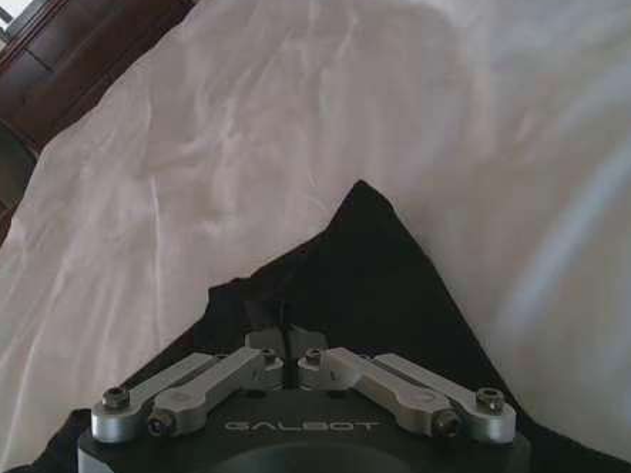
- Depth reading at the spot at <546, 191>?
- 12.7 inches
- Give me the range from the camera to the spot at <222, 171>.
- 23.2 inches
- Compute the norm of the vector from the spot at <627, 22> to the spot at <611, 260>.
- 7.1 inches
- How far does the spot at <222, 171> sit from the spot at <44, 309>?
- 11.8 inches
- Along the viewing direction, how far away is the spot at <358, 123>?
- 18.9 inches
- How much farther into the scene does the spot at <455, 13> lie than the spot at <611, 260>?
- 8.7 inches
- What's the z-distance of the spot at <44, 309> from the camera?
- 26.4 inches
